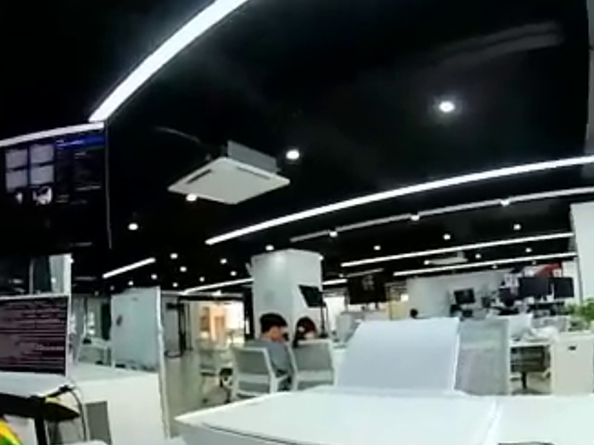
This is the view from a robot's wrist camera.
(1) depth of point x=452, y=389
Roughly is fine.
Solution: 2 feet
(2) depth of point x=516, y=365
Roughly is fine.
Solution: 11 feet
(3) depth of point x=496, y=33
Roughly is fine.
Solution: 8 feet
